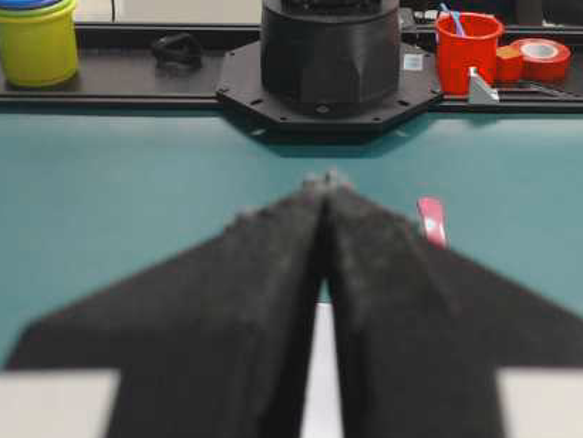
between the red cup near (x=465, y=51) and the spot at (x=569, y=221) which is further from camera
red cup near (x=465, y=51)
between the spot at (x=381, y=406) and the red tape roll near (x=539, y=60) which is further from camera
red tape roll near (x=539, y=60)
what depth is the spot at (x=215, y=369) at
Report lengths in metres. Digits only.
0.064
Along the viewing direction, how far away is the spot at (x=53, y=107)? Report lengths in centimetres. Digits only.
75.3
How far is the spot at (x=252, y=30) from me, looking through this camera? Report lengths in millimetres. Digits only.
873
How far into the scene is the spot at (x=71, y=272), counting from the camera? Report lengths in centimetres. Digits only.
57.7
